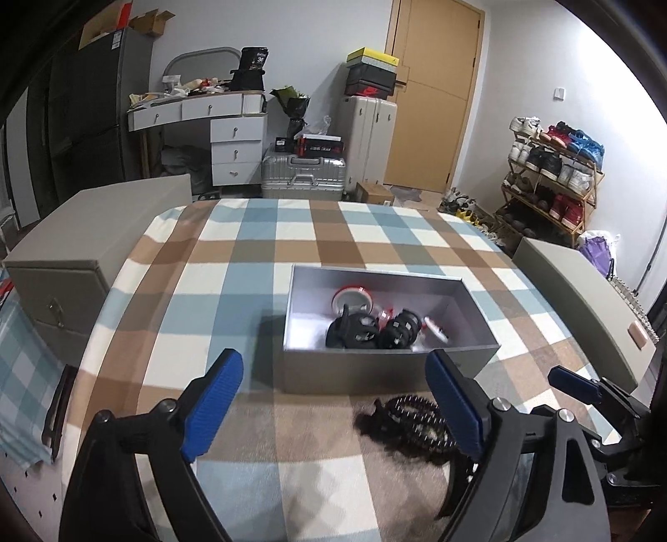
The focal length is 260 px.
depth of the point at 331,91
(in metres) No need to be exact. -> Looks like 1.65 m.
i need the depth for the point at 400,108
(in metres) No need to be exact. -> Estimated at 1.80 m.
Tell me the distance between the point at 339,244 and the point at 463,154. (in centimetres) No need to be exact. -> Around 237 cm, point to point.
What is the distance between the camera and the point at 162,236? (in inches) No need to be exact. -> Roughly 14 in.
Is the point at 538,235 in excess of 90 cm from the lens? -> Yes.
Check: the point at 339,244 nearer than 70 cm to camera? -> Yes.
